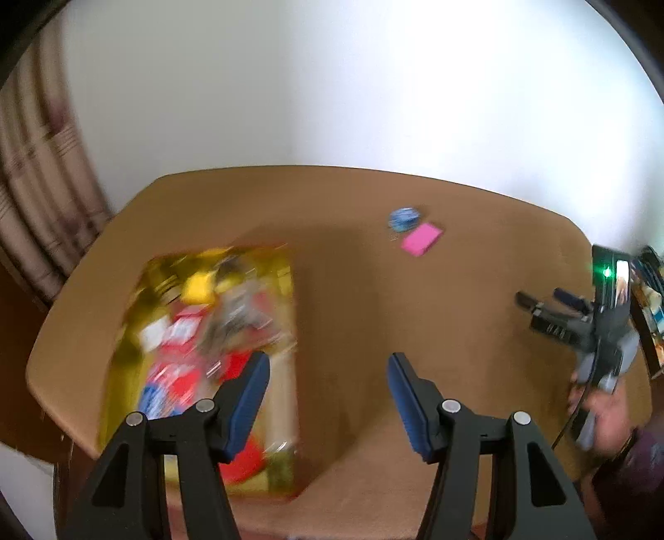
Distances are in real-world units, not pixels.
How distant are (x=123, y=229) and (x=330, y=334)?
0.411 metres

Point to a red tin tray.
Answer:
(292,374)

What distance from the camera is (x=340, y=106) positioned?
0.381m

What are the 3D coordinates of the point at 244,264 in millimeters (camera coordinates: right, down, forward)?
(-89, -24, 251)

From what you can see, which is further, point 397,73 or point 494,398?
point 397,73

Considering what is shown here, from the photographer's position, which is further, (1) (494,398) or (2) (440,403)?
(1) (494,398)

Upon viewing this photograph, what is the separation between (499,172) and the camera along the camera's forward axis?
0.425m

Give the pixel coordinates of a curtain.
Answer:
[37,199]

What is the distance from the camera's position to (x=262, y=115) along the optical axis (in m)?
0.401

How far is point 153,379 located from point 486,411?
0.932 feet

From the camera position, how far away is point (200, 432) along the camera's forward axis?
0.197 ft

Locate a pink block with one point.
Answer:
[421,237]

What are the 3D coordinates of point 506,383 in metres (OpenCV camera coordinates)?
(0.156, 0.085, 0.175)

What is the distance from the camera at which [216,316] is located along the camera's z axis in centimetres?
21.1

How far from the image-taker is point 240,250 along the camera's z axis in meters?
0.254

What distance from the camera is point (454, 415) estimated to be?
6.8cm

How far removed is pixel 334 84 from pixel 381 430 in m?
0.502

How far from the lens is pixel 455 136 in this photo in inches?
15.35

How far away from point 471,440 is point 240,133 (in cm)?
56.9

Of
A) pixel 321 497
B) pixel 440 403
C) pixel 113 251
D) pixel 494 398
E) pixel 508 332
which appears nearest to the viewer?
pixel 440 403
